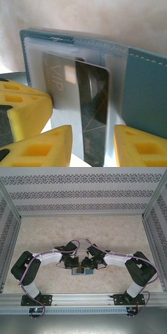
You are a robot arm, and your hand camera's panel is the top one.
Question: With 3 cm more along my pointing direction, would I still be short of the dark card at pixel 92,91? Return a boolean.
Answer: False

